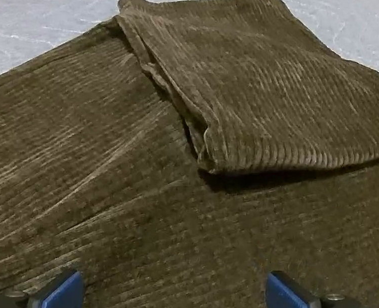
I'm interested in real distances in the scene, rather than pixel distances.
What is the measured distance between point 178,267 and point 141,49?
8.58 inches

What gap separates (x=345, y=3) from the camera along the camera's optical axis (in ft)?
1.859

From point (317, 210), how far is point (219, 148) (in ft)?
0.281

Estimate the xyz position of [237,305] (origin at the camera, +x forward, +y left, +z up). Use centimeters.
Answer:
(21.1, -3.0, -9.1)

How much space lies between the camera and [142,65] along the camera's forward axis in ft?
1.116

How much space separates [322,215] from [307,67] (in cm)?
16.1

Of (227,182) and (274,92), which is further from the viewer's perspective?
(274,92)

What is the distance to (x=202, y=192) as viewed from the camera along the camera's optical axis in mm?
257

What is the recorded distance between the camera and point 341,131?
30.0cm

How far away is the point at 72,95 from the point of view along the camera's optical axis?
314mm

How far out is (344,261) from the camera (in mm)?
238

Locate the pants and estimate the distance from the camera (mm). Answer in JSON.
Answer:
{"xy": [188, 172], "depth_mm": 264}

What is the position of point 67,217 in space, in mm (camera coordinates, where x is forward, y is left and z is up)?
(228, 78, -40)

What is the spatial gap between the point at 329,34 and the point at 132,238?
39.9 cm

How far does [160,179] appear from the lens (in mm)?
257

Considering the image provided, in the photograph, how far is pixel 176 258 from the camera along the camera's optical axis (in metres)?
0.227

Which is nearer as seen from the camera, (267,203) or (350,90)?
(267,203)

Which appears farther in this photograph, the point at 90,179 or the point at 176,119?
the point at 176,119
